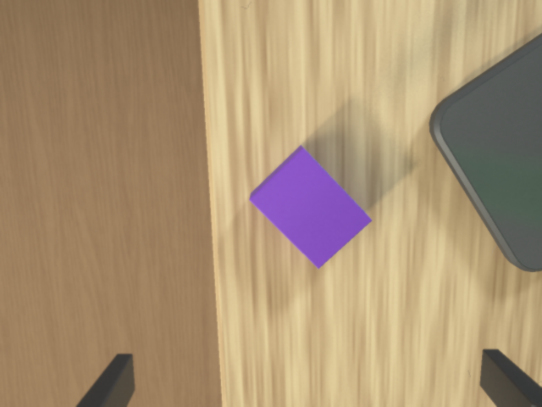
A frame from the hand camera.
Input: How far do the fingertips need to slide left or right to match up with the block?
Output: It's 0.4 centimetres right.
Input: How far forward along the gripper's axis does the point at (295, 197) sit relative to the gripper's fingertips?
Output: 4.2 centimetres from the fingertips.
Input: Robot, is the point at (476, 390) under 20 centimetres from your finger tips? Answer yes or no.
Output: yes
